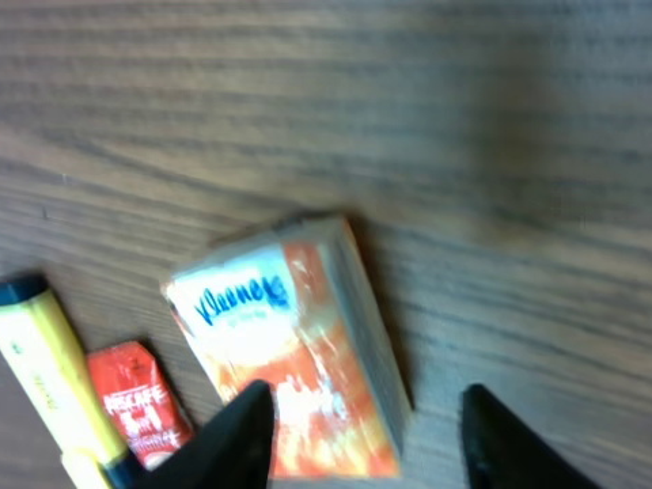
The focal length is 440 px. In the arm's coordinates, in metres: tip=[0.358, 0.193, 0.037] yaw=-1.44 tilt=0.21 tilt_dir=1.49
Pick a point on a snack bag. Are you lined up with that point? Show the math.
Snack bag: pixel (272, 300)
Where the gripper would land: (400, 305)
Offset right in the image ≈ -0.027 m
Offset up in the image ≈ 0.015 m
Image right, in the arm's axes = (cos(yaw), sin(yaw)) = (cos(-1.44), sin(-1.44)) = (0.130, -0.991)
Image up, in the arm's axes = (-sin(yaw), cos(yaw)) = (0.991, 0.130)
Move = offset right · image right + offset up · image up = -0.027 · (0.130, -0.991) + 0.015 · (0.991, 0.130) = (0.011, 0.029) m
New position = tip + move = (0.358, 0.193) + (0.011, 0.029) = (0.369, 0.222) m
Distance to move = √(0.011² + 0.029²) = 0.031 m
Lined up (within 0.02 m)? 0.031 ≥ 0.02, so no
